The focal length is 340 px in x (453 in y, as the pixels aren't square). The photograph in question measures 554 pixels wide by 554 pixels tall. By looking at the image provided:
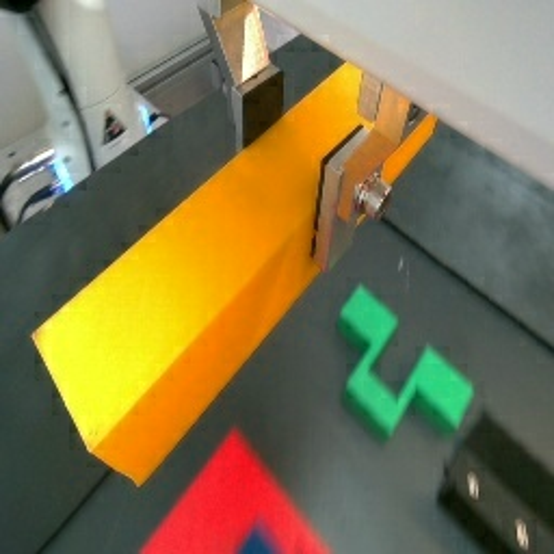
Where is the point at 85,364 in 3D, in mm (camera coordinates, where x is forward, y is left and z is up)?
(102, 56, -19)

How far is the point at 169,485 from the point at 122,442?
0.986ft

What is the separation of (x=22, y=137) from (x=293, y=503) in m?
0.753

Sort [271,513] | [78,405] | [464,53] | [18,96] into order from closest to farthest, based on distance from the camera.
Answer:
[464,53] < [78,405] < [271,513] < [18,96]

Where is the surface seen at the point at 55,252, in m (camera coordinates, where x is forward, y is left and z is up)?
(0.336, 0.215, 0.020)

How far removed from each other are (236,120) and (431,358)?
35.5 centimetres

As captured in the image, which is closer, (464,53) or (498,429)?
(464,53)

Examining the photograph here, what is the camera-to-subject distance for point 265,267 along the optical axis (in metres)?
0.124

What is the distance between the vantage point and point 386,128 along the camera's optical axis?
118 mm

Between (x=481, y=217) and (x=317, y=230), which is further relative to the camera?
(x=481, y=217)

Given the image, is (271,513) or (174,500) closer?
(271,513)

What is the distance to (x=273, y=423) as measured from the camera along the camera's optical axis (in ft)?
1.307

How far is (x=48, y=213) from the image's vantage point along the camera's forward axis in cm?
33.2

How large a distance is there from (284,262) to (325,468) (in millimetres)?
296

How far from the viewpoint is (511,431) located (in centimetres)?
39.4

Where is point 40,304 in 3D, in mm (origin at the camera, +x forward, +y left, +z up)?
(329, 226, -18)

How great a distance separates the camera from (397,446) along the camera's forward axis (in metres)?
0.386

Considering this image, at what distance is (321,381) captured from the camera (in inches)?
16.64

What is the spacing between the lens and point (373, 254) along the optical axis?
520mm

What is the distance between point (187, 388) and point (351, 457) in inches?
12.37

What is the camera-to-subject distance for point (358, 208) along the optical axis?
0.123 metres

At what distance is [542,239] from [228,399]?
1.428 feet

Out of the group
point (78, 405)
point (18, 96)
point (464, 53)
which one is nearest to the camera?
point (464, 53)
